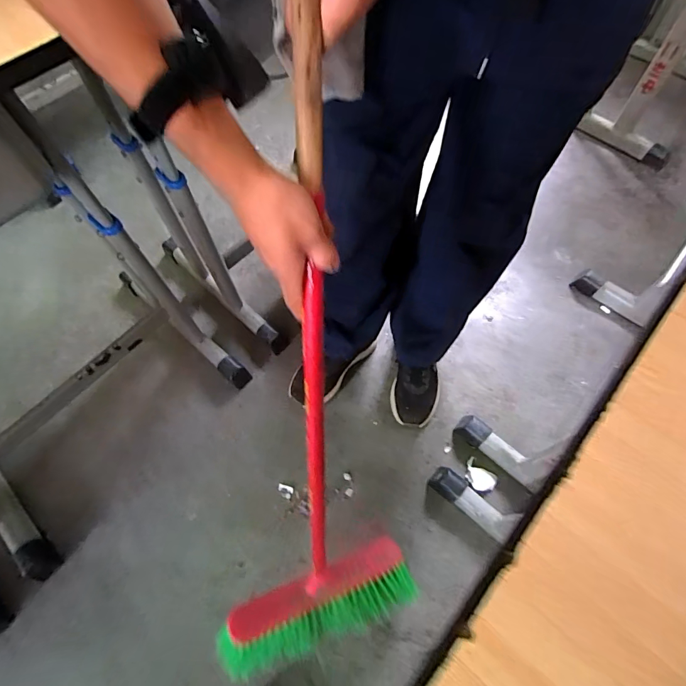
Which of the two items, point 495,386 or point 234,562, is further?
point 495,386

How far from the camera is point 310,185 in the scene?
32.7 centimetres

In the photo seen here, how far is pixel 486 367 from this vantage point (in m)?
0.98

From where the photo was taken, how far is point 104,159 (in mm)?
1289

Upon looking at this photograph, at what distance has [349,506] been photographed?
0.84 metres

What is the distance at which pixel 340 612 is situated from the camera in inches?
25.39

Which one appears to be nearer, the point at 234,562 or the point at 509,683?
the point at 509,683

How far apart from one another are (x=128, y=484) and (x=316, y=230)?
2.719 ft

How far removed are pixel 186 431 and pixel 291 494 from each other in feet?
0.97

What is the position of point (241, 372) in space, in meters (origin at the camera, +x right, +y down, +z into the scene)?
(-0.247, 0.071, 0.973)

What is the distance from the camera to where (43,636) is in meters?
0.77

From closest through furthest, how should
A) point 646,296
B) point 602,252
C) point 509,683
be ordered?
point 509,683, point 646,296, point 602,252

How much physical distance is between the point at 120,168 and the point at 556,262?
1383 mm

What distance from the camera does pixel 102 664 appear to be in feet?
2.62

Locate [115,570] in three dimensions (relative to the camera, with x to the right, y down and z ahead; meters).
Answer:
(-0.469, 0.468, 0.824)

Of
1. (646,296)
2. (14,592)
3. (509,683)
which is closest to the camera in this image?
(509,683)

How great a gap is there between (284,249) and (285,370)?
0.66m

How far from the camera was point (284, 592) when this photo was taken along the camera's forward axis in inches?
24.82

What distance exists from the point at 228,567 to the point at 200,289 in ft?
2.21

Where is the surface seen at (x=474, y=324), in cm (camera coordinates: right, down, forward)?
(33.4, -4.7, 101.6)

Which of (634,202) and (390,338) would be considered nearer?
(390,338)

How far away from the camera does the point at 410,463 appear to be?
2.904 ft

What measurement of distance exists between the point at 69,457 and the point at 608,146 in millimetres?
1707
